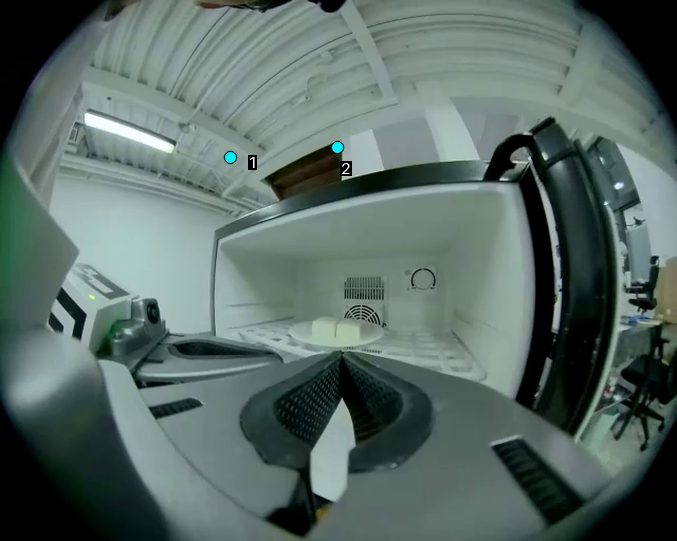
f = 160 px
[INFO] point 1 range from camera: 2.1 m.
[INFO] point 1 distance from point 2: 1.9 m.
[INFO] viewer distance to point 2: 2.0 m.
